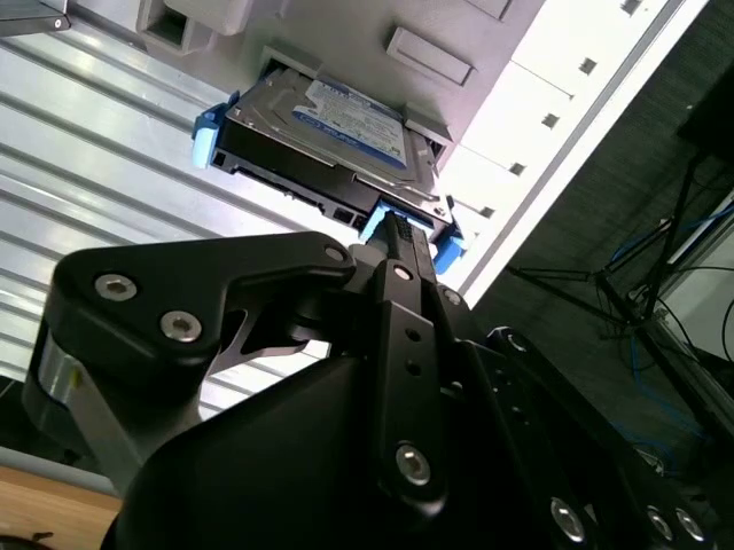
Q: Need the closer of the surface at x=437, y=503 and the surface at x=400, y=253 to the camera.
A: the surface at x=437, y=503
Q: Need the closer of the surface at x=560, y=361 and the disk at pixel x=333, y=120 to the camera.
A: the disk at pixel x=333, y=120
Q: Need the closer of the surface at x=69, y=89 and the surface at x=354, y=402 to the camera.
A: the surface at x=354, y=402
Q: Estimate the distance from the camera to the surface at x=164, y=290. Roughly is fine.
A: 79 mm
Q: Is the surface at x=336, y=488 at less than 32 mm from the camera?
A: no
Q: What's the 3D distance the disk at pixel x=333, y=120 to the surface at x=437, y=503? Roughly is fine.
A: 193 mm
Q: How far is it from the surface at x=336, y=488 over to the surface at x=400, y=253? Roughly is fine.
A: 83 mm
